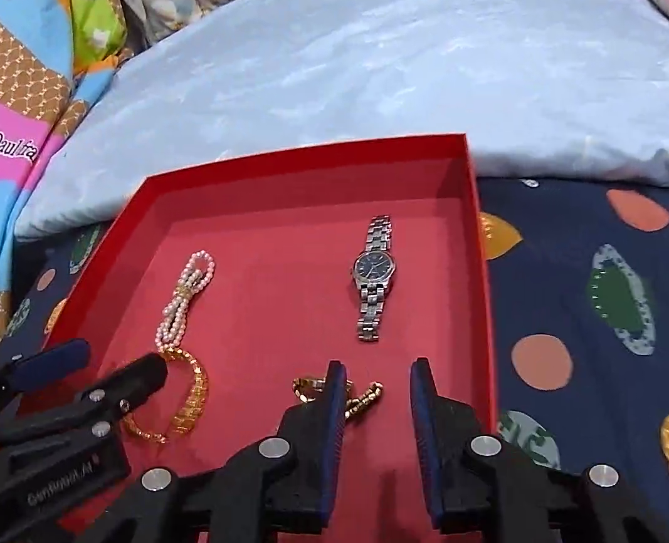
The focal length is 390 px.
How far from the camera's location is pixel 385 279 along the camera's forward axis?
20.2cm

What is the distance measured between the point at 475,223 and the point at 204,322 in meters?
0.165

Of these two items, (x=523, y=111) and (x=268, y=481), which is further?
(x=523, y=111)

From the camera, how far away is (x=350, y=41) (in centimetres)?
41.7

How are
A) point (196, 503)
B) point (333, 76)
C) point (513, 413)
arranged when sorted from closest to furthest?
1. point (196, 503)
2. point (513, 413)
3. point (333, 76)

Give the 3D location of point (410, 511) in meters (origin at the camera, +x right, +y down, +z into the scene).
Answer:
(0.029, 0.098, 0.134)

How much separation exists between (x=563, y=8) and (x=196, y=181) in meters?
0.633

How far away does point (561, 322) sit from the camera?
169mm

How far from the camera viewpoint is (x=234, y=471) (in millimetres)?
70

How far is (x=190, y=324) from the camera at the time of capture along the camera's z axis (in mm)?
229

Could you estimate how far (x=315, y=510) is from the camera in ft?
0.210

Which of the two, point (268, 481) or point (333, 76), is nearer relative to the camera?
point (268, 481)

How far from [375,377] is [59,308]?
0.294 m

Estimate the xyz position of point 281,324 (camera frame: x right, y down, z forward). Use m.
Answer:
(-0.030, 0.029, 0.213)

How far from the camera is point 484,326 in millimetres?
133

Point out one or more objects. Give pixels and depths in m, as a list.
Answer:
- navy planet-print cloth [658,359]: 0.139 m
- pearls [188,296]: 0.236 m
- tray [313,158]: 0.242 m

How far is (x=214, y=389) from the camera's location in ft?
0.641

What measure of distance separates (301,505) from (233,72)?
0.485 meters
